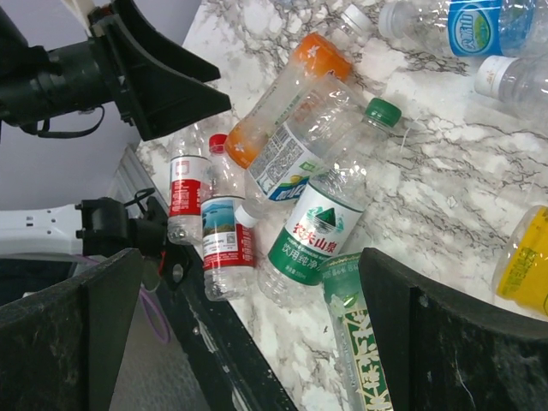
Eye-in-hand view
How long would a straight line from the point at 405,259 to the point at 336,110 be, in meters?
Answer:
0.155 m
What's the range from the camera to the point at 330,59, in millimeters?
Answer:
391 mm
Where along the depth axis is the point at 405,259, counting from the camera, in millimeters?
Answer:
351 mm
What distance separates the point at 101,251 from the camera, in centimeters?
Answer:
54.3 cm
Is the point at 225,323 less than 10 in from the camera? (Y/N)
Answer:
N
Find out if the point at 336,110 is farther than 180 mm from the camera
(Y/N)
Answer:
Y
